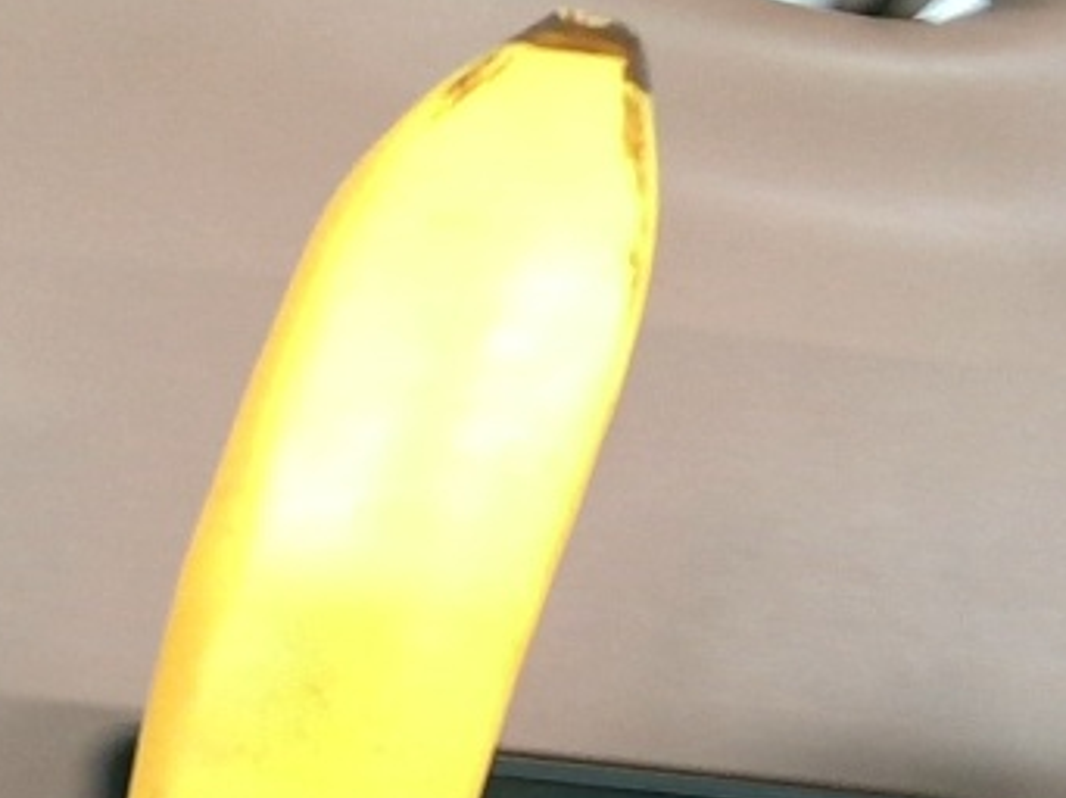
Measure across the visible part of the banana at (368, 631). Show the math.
True size ≈ 3.6 cm
Edge pixels: (180, 582), (518, 670)
Apparent size = √((518 - 180)² + (670 - 582)²) = 349 px
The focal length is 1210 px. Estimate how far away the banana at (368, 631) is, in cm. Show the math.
Distance from the camera = focal length × true size / apparent size = 1210 × 3.6 / 349 = 12.5 cm
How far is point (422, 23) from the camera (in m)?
0.435
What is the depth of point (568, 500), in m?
0.124
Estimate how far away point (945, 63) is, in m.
0.440
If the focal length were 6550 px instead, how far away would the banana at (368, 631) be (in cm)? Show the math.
Distance from the camera = focal length × true size / apparent size = 6550 × 3.6 / 349 = 67.6 cm
